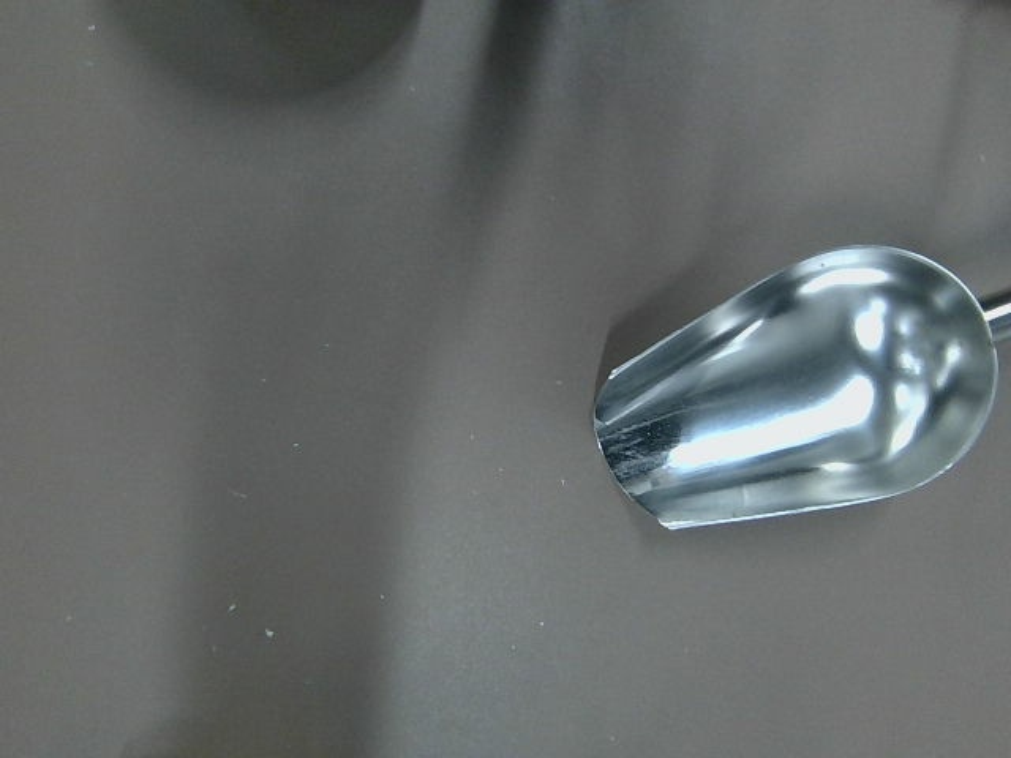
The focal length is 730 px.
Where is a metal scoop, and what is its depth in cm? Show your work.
Pixel: (833, 387)
Endpoints: (783, 271), (834, 506)
Size in pixels = √((834 − 783)² + (506 − 271)²) = 240 px
Real size ≈ 9.9 cm
Depth = focal length × real size ÷ size in pixels = 730 × 9.9 ÷ 240 = 30.1 cm
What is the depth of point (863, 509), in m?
0.32
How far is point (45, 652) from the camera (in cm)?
31.4
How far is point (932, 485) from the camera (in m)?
0.32
